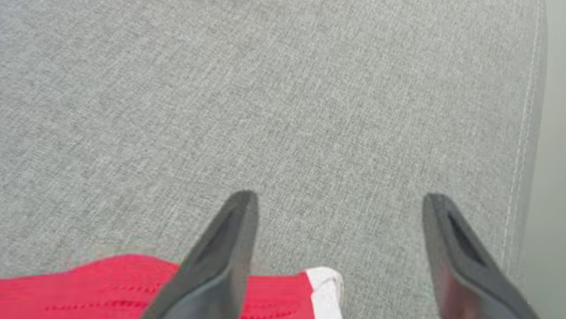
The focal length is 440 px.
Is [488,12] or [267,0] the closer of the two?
[267,0]

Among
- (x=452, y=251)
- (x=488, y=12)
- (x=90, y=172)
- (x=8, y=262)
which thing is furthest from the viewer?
(x=488, y=12)

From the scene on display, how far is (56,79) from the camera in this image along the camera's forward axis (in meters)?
0.201

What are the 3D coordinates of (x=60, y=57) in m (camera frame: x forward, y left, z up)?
(0.208, 0.100, 0.046)

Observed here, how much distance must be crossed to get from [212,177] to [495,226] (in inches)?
5.28

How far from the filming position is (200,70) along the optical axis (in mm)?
212

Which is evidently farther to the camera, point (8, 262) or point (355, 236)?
point (355, 236)

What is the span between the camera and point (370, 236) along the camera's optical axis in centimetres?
17.9

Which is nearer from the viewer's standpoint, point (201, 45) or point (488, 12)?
point (201, 45)

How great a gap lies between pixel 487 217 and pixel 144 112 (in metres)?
0.164

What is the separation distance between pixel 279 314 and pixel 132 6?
0.174 meters

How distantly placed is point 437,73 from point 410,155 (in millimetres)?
61

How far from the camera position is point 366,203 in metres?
0.186

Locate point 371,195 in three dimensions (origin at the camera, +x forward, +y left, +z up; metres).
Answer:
(0.189, -0.039, -0.016)

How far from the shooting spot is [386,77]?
0.228 meters

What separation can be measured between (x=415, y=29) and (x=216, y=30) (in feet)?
0.375

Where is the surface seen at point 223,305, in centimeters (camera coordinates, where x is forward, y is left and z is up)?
(8.1, 1.1, -2.7)

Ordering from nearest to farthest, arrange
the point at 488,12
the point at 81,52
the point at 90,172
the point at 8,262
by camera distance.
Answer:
the point at 8,262, the point at 90,172, the point at 81,52, the point at 488,12

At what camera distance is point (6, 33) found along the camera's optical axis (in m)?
0.214

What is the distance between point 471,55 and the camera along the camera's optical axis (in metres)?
0.254

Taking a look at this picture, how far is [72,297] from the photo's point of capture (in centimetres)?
13.5

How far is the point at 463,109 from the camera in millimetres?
229
